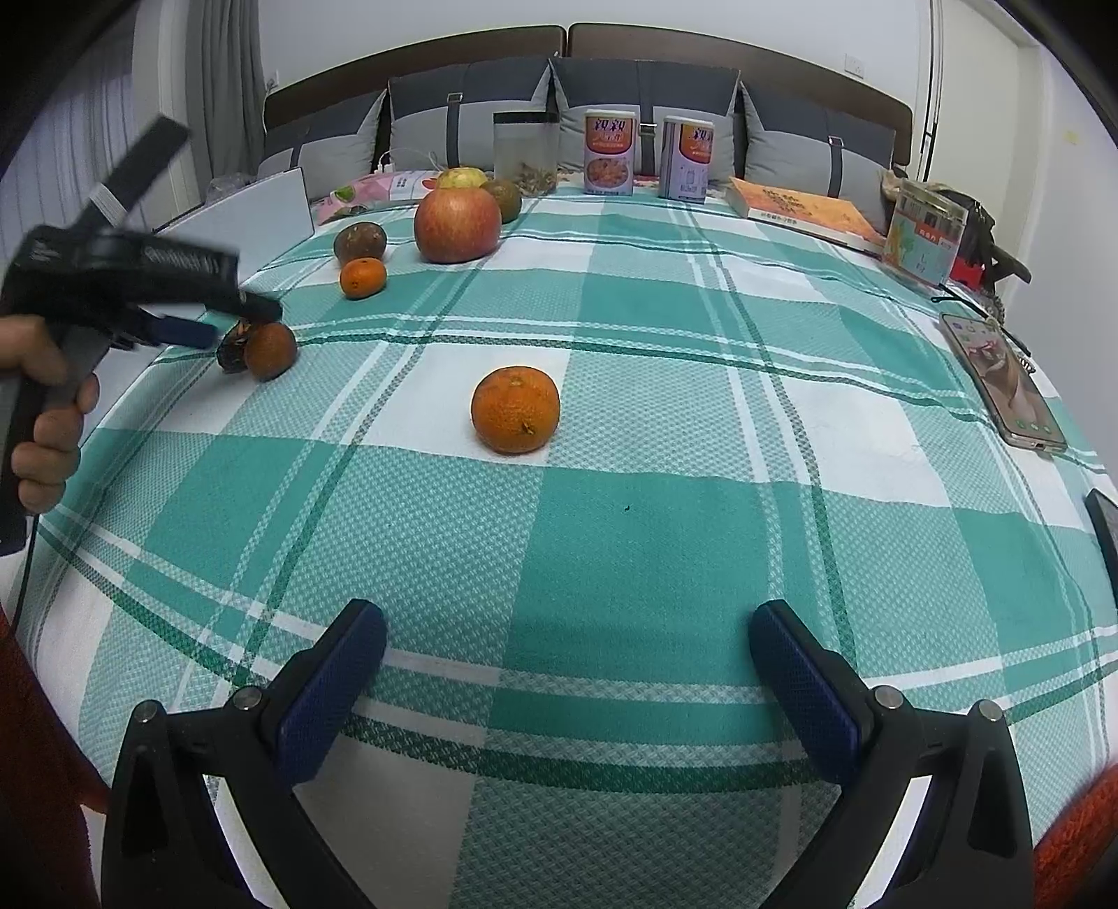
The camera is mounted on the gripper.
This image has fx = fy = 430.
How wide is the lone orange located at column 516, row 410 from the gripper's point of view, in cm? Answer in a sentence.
For the lone orange located at column 516, row 410, the width is 3 centimeters.
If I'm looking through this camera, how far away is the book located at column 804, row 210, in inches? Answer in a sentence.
The z-distance from the camera to the book located at column 804, row 210 is 17 inches.
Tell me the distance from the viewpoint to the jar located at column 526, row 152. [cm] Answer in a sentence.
From where the picture was taken, the jar located at column 526, row 152 is about 42 centimeters away.
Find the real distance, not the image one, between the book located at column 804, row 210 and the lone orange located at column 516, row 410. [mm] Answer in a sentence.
Going straight from the book located at column 804, row 210 to the lone orange located at column 516, row 410 covers 544 millimeters.
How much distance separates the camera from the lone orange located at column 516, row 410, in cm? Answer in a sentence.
The depth of the lone orange located at column 516, row 410 is 14 centimeters.
